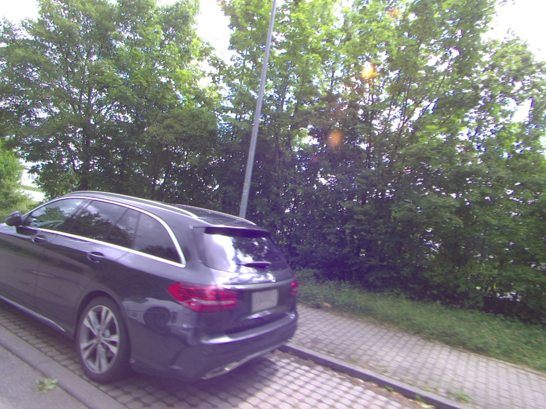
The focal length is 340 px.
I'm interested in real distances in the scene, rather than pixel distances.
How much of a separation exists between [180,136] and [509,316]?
8904 mm

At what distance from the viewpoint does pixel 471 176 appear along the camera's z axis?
22.2 feet

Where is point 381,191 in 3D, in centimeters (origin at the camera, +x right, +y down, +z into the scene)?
(223, -26, 687)

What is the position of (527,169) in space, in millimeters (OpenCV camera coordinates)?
(4870, -638, 6312)

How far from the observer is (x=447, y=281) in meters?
7.10

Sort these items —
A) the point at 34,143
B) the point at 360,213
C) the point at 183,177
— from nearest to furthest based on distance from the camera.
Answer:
the point at 360,213, the point at 183,177, the point at 34,143

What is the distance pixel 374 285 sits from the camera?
7.41 m

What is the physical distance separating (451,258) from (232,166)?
577 cm

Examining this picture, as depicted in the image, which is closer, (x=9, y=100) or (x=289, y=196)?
(x=289, y=196)

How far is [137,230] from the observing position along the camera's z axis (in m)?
2.90

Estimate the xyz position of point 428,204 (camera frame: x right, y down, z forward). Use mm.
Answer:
(2827, -2, 6025)

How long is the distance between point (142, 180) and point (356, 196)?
23.6ft

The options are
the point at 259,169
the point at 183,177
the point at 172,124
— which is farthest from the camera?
the point at 183,177

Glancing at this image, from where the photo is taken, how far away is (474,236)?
608cm

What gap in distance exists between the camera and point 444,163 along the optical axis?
634cm

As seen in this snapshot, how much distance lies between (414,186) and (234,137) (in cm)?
578

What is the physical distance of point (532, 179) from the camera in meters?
6.25

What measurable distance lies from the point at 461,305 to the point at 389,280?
163 cm

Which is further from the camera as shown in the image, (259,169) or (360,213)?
(259,169)

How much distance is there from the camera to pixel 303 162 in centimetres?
771

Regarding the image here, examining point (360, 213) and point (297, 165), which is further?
point (297, 165)

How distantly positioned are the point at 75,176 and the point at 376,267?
1323cm

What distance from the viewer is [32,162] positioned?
12319 millimetres
